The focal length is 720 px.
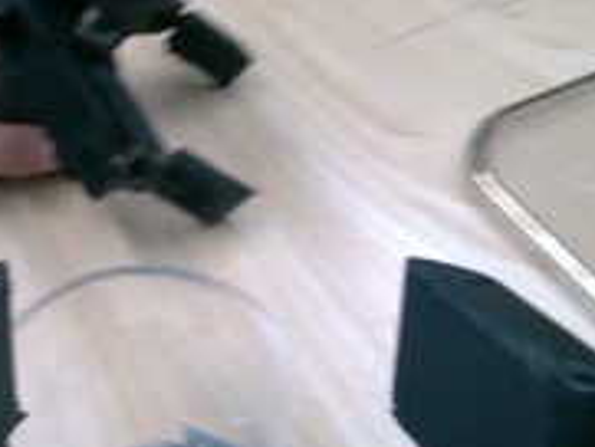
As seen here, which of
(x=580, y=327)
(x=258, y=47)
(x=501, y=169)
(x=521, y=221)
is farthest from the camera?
(x=258, y=47)

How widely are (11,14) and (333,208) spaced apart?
153 millimetres

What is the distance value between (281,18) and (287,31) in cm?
1.4

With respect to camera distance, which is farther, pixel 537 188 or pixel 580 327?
pixel 537 188

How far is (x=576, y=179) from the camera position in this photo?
325mm

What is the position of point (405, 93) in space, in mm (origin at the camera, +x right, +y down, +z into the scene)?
(50, -62, 367)

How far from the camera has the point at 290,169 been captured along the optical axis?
0.332 metres

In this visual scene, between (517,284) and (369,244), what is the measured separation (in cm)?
5.6

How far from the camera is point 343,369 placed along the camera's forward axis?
0.856 feet

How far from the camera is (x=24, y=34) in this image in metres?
0.260

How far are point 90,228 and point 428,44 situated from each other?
0.201 m

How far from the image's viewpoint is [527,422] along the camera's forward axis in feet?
0.253

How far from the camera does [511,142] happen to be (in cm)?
34.0

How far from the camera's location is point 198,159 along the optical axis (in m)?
0.283

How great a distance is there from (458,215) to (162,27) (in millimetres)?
163

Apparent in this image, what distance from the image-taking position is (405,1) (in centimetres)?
42.1

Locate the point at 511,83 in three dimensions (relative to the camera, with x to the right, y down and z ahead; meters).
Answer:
(0.098, -0.065, 0.369)

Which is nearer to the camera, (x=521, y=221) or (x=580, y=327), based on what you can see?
(x=580, y=327)

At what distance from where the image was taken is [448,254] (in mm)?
297

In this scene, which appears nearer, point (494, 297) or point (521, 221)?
point (494, 297)

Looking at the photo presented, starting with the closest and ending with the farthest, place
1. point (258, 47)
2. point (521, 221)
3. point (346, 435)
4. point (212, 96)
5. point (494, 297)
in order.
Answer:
1. point (494, 297)
2. point (346, 435)
3. point (521, 221)
4. point (212, 96)
5. point (258, 47)

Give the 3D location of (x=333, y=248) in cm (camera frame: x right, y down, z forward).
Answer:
(1.3, 1.0, 30.0)

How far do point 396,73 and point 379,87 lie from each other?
0.045 ft
